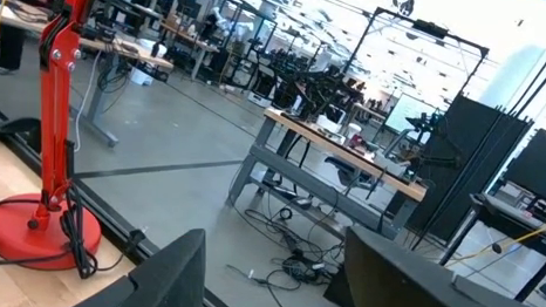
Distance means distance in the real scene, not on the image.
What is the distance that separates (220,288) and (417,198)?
1359 millimetres

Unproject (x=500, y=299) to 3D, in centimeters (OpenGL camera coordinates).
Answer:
(3.9, -2.5, -6.6)

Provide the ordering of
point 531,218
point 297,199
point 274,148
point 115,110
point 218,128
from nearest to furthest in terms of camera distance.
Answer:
point 531,218, point 297,199, point 274,148, point 115,110, point 218,128

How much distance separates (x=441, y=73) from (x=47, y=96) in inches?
135.70

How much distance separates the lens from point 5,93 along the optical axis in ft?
9.821

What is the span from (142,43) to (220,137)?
184.8 centimetres

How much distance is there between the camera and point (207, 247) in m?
2.373

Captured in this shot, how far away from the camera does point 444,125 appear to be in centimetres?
307.7

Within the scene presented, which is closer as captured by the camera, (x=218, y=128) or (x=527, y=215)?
(x=527, y=215)

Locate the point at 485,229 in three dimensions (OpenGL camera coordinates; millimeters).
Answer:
(1586, -573, -2957)

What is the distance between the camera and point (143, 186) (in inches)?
106.10

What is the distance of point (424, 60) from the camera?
339.5 centimetres

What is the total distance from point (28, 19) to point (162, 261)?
267.6 cm

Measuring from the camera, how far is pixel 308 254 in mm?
2862

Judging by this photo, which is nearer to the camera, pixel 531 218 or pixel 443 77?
pixel 531 218

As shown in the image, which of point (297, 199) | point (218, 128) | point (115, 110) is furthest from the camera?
point (218, 128)

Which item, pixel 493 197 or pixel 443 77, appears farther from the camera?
pixel 443 77

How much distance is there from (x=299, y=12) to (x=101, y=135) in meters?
3.278

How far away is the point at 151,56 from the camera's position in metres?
2.997

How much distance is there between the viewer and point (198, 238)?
0.307 feet

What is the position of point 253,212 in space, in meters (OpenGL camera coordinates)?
(-0.171, -0.508, -3.214)

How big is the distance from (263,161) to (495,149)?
71.32 inches

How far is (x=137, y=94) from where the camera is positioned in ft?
15.879
